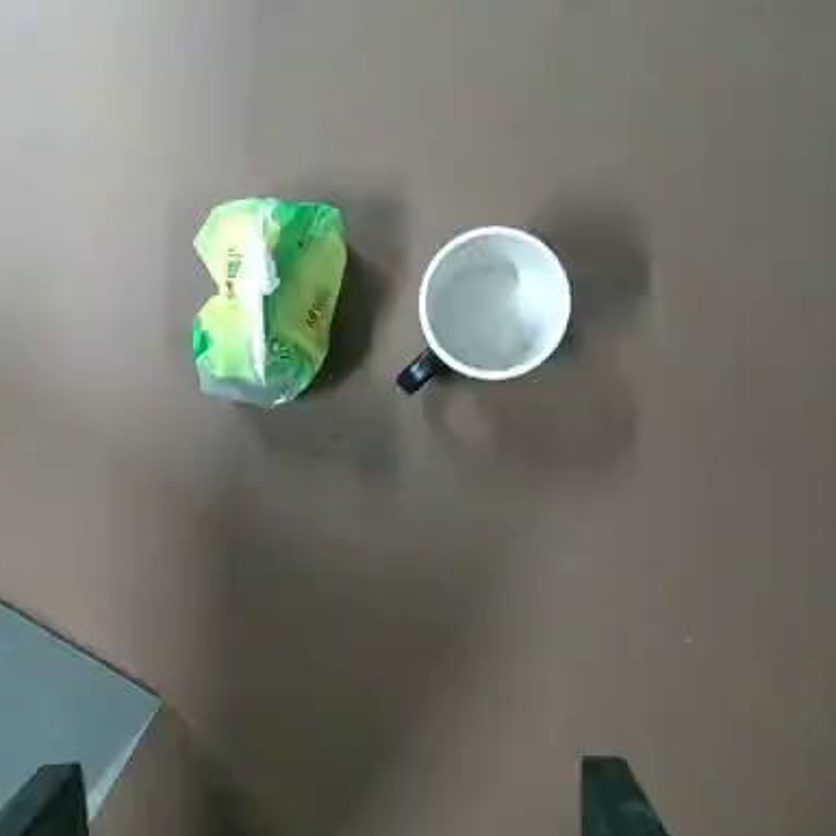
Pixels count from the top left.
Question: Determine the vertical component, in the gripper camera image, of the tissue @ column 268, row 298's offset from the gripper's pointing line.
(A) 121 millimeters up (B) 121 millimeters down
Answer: A

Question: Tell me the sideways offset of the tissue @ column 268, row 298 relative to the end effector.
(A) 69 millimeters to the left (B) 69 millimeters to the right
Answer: A

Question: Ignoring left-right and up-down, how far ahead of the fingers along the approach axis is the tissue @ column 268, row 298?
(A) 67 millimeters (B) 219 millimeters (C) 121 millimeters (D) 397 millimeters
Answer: D

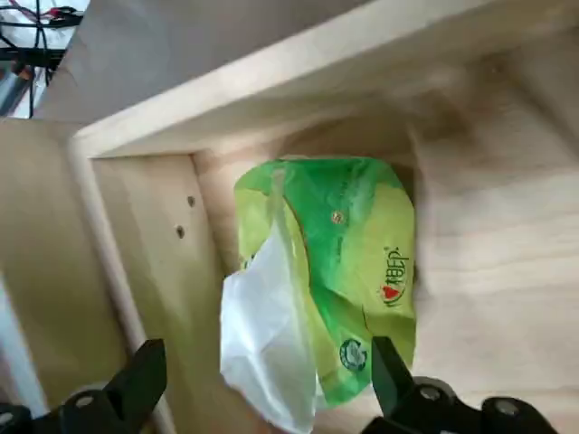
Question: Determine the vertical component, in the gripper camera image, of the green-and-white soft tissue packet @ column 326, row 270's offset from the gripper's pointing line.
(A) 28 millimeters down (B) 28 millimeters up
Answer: B

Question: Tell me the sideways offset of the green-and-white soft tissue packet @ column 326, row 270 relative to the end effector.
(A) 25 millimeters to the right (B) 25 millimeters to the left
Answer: A

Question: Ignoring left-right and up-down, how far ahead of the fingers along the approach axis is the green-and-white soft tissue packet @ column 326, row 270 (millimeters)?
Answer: 16 millimeters

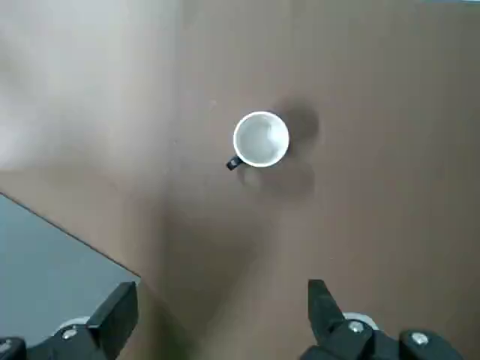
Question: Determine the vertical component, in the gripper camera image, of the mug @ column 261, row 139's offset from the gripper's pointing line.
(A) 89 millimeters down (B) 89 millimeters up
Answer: B

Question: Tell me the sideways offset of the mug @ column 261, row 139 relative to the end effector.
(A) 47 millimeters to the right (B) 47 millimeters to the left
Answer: A

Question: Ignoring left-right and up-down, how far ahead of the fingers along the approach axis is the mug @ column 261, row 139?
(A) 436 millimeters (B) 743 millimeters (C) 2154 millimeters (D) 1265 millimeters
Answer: A

